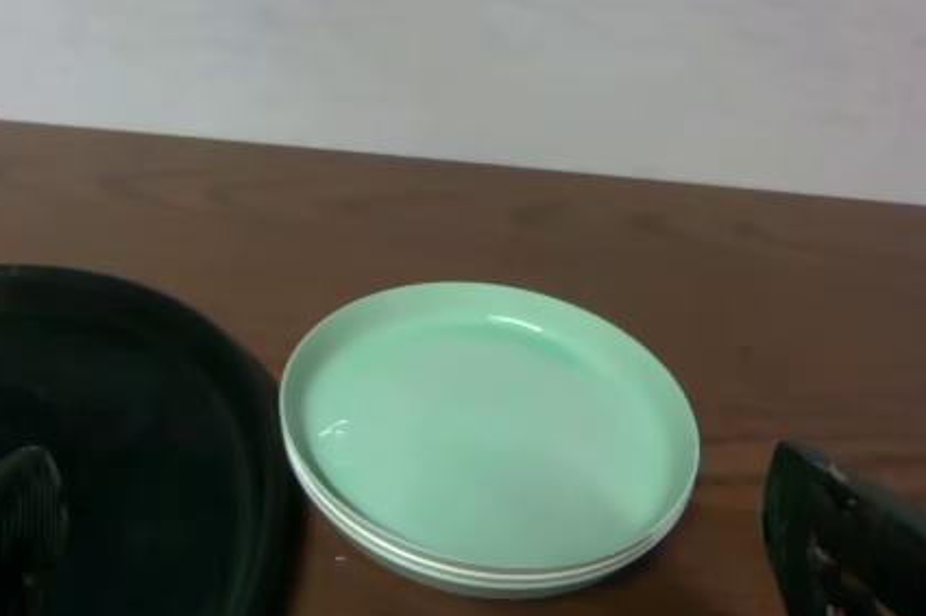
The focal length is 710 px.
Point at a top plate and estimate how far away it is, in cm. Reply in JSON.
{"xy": [489, 423], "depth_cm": 33.6}
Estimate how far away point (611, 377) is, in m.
0.361
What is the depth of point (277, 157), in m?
0.618
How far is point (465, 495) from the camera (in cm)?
29.9
